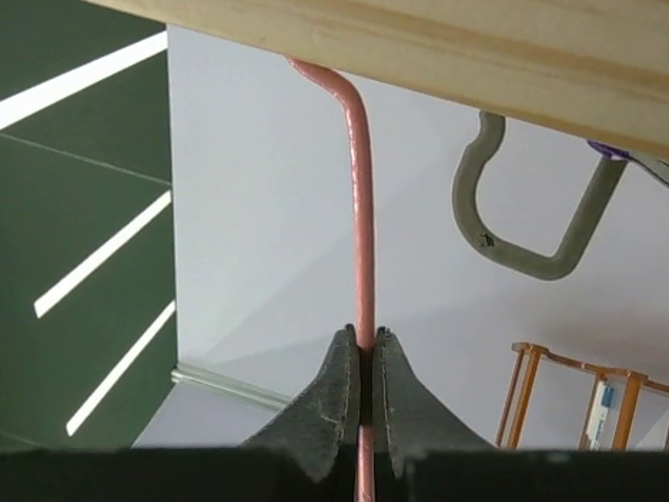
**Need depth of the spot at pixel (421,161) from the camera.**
About 806 millimeters.

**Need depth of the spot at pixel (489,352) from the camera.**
About 968 millimeters.

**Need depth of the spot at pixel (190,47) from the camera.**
About 803 millimeters.

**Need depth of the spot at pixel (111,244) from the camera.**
About 1250 millimeters.

